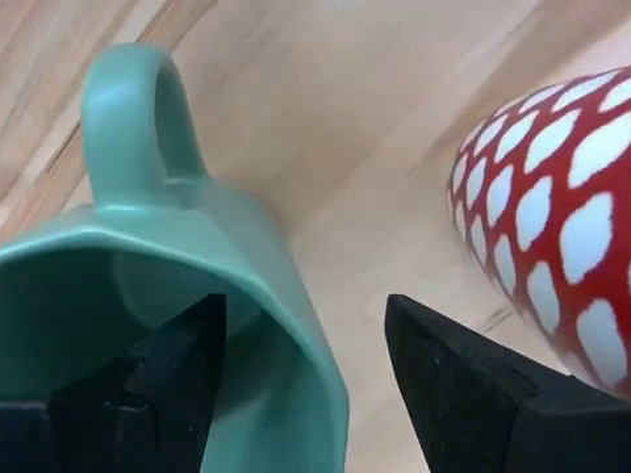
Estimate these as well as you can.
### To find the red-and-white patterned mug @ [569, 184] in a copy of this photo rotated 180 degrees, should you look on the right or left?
left

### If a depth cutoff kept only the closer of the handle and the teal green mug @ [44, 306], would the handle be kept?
yes

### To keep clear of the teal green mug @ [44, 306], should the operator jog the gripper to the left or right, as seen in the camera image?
right

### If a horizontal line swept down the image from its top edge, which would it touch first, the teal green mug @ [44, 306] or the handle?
the handle

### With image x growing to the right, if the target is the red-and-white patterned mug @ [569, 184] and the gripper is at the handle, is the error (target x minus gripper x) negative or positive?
positive

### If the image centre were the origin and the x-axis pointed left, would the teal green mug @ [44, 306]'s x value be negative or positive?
positive

